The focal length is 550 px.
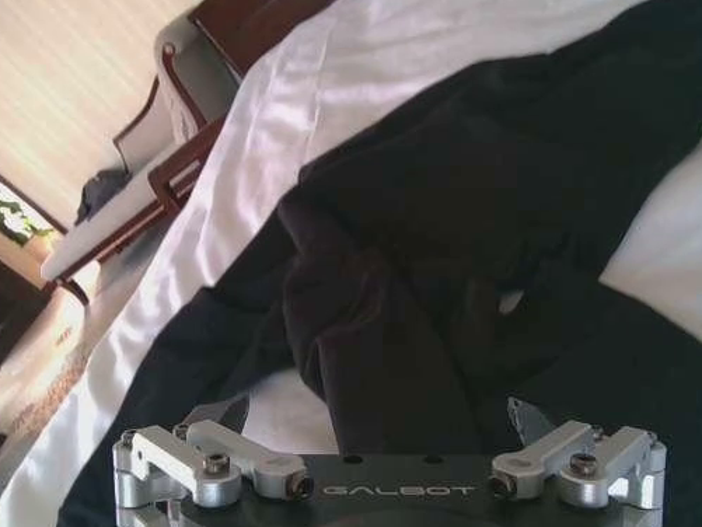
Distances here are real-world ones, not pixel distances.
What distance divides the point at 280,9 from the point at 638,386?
3011 mm

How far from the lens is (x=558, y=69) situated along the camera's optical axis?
45.4 centimetres

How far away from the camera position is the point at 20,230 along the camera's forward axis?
16.181 feet

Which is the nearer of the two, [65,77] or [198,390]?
[198,390]

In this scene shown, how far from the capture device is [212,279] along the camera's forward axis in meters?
0.621

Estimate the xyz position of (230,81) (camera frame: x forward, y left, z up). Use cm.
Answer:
(328.9, 71.4, 107.6)

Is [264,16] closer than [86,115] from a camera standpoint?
Yes

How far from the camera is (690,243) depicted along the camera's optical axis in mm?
259

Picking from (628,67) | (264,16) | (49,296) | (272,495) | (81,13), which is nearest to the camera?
(272,495)

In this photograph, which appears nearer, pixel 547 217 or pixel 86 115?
pixel 547 217

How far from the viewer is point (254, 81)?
56.97 inches

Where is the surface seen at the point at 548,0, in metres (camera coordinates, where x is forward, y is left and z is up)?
(0.568, -0.203, 0.270)

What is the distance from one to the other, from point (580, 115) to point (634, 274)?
155mm

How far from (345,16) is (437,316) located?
1.080 metres

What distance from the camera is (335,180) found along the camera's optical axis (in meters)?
0.470

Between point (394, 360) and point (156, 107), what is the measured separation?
3.680 m

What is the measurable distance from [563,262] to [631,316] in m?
0.057

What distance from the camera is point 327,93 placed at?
82.9 cm

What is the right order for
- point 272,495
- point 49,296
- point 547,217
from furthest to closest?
1. point 49,296
2. point 547,217
3. point 272,495

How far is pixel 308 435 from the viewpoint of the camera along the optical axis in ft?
1.087

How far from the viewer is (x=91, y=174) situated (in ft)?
12.959

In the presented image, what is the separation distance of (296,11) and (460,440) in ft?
9.736

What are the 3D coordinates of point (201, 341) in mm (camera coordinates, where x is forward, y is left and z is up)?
(415, 114, -59)
